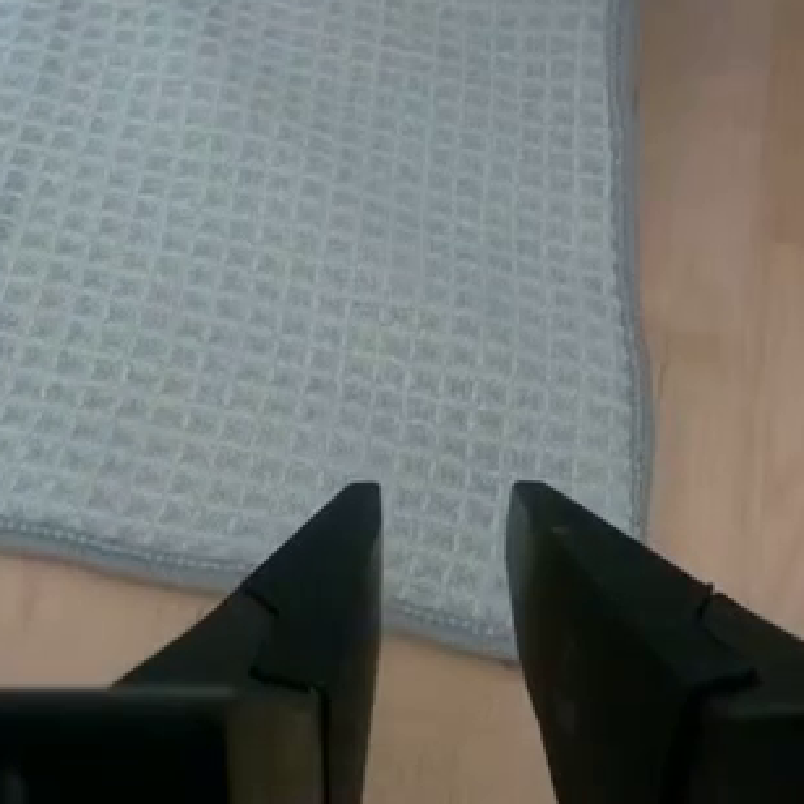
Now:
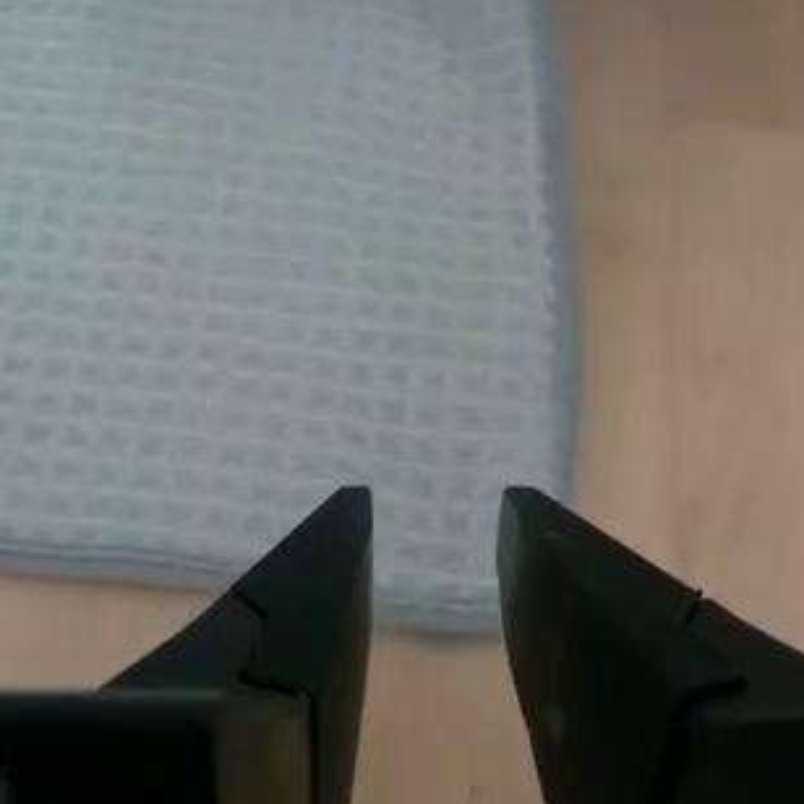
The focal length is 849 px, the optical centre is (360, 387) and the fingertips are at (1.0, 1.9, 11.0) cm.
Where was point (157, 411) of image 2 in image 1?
[268, 436]
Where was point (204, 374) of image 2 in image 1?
[312, 405]
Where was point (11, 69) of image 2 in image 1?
[132, 98]
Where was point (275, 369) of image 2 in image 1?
[377, 407]
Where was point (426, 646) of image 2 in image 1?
[502, 678]
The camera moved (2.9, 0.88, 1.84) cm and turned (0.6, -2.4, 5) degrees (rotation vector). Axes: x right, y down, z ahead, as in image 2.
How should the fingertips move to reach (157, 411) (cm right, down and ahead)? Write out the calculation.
In image 1: (268, 436)
Lens distortion: small
With the camera's turn undone = (268, 436) rotated by (-0.6, 2.4, -5) degrees = (309, 451)
Parallax in x = 309 - 157 = 152 px
Pixels from centre = 309 - 360 = -51 px
Depth = (focal length * move right - pixels from centre * move ahead) / parallax = (849 * 2.9 - (-51) * 1.84) / 152 = (2462.1 - (-93.84)) / 152 = 2555.94 / 152 = 16.8 cm
Right of the camera = (x - centre x) * depth / focal length = (157 - 360) * 16.8 / 849 = -4.0 cm
Down from the camera = (y - centre y) * depth / focal length = (411 - 387) * 16.8 / 849 = 0.5 cm
Offset = (right, down, depth) - fingertips = (-4.0, 0.5, 16.8) - (1.0, 1.9, 11.0) = (-5.0, -1.4, 5.8) cm
Between the fingers? no
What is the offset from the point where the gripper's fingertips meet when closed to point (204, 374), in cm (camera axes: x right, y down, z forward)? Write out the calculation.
In image 1: (312, 405)
Lens distortion: small
With the camera's turn undone = (312, 405) rotated by (-0.6, 2.4, -5) degrees = (350, 416)
Parallax in x = 350 - 204 = 146 px
Pixels from centre = 350 - 360 = -10 px
Depth = (focal length * move right - pixels from centre * move ahead) / parallax = (849 * 2.9 - (-10) * 1.84) / 146 = (2462.1 - (-18.4)) / 146 = 2480.5 / 146 = 17.0 cm
Right of the camera = (x - centre x) * depth / focal length = (204 - 360) * 17.0 / 849 = -3.1 cm
Down from the camera = (y - centre y) * depth / focal length = (374 - 387) * 17.0 / 849 = -0.3 cm
Offset = (right, down, depth) - fingertips = (-3.1, -0.3, 17.0) - (1.0, 1.9, 11.0) = (-4.1, -2.2, 6.0) cm
Between the fingers? no
